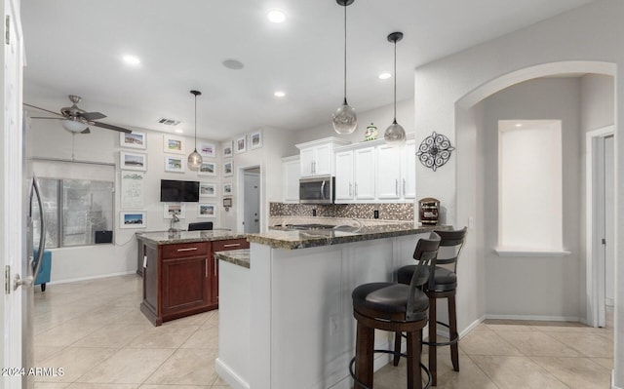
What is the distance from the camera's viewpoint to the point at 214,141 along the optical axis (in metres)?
7.17

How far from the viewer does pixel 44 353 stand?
2600mm

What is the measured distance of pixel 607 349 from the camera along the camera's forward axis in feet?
8.77

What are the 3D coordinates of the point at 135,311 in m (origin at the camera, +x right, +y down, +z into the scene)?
(-2.17, 1.44, 3.67)

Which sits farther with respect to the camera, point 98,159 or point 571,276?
point 98,159

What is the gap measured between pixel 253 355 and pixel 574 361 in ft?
8.76

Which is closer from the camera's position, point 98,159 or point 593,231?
point 593,231

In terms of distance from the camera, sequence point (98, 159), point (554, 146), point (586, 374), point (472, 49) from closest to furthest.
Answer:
point (586, 374) < point (472, 49) < point (554, 146) < point (98, 159)

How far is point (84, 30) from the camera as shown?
2.67m

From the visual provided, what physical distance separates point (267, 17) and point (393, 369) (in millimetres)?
3035

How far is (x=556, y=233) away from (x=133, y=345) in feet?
15.4

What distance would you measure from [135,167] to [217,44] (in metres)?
4.09

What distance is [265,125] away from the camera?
5.89 m

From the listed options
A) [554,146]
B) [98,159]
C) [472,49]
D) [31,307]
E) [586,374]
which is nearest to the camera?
[31,307]

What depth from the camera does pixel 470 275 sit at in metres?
3.18

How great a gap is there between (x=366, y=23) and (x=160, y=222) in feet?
18.3

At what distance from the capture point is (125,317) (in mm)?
3479

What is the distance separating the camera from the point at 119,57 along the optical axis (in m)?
3.14

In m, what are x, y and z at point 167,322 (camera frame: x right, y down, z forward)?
(-1.60, 1.41, 3.31)

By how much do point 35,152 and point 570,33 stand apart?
23.5 feet

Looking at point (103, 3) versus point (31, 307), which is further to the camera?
point (103, 3)

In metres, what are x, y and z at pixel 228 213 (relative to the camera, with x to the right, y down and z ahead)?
(-1.95, 0.43, 6.97)

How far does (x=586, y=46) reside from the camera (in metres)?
2.28
